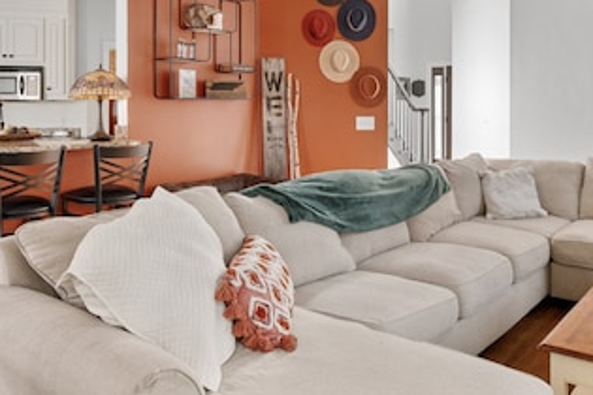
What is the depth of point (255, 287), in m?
1.902
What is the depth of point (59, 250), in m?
1.897
